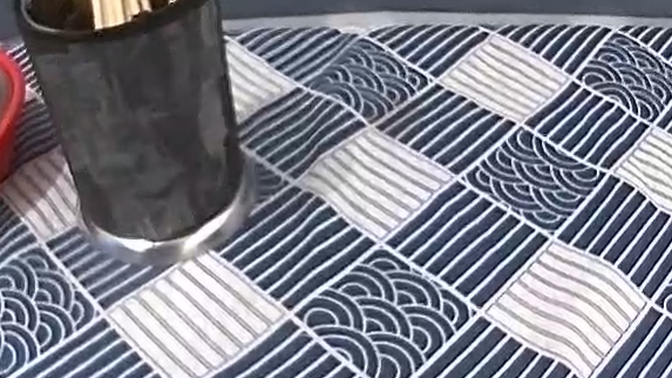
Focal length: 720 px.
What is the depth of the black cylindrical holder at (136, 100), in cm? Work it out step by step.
True size ≈ 9.5 cm
Edge pixels: (52, 118), (228, 88)
Size in pixels = √((228 − 52)² + (118 − 88)²) = 179 px
Distance = focal length × true size / size in pixels = 720 × 9.5 / 179 = 38.2 cm
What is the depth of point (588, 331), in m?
0.358
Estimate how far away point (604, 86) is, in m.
0.495
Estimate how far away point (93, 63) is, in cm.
33.3
